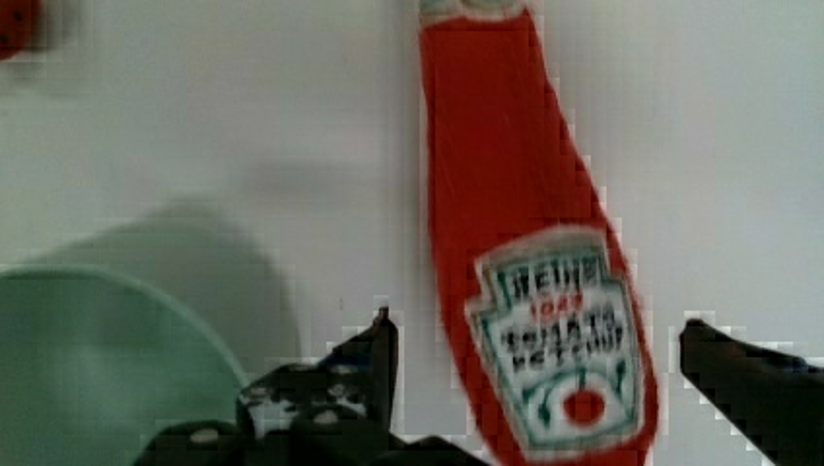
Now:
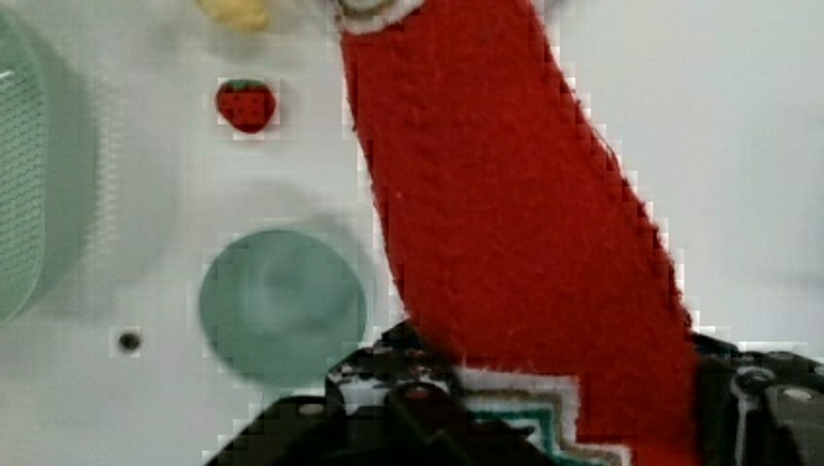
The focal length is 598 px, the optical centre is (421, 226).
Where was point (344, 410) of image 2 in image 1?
on the gripper
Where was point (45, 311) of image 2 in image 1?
out of view
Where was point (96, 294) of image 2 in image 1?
out of view
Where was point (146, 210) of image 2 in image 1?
out of view
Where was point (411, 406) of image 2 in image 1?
on the gripper
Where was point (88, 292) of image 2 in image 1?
out of view
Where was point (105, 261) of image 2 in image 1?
out of view
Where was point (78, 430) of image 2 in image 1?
out of view
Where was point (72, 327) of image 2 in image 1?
out of view
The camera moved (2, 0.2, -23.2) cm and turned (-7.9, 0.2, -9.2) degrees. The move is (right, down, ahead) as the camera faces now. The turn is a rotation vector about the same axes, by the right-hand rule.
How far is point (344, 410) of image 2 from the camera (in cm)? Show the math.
Match in image 1: it moves with the camera, so can't triangulate
Estimated depth: about 10.4 cm
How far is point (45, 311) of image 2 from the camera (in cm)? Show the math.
Match in image 1: out of view, so can't triangulate
Estimated depth: about 46.1 cm
